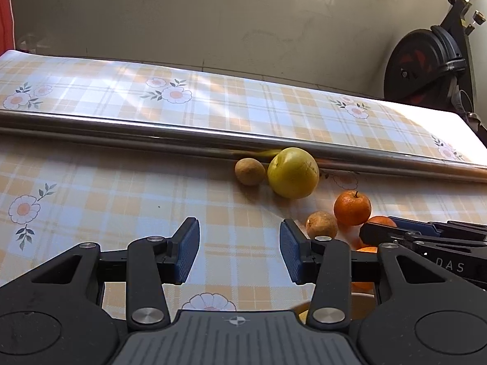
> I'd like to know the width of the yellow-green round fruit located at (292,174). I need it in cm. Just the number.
4.6
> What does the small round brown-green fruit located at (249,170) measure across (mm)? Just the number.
28
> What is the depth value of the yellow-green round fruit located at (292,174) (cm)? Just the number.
26.4
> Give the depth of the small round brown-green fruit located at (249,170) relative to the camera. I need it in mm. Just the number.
276
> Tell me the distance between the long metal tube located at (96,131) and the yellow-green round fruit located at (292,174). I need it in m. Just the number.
0.188
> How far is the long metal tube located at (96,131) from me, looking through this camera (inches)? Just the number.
10.7
